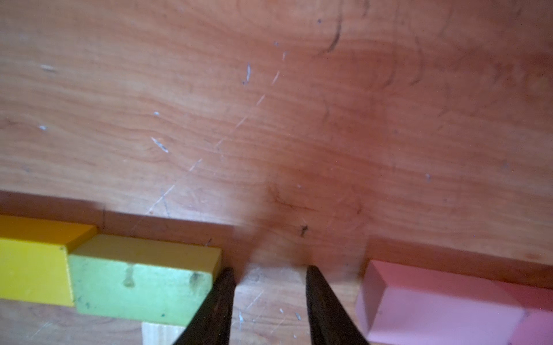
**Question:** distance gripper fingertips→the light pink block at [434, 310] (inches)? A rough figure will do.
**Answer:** about 3 inches

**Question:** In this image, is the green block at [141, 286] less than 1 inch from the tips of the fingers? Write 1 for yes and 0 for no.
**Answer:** 0

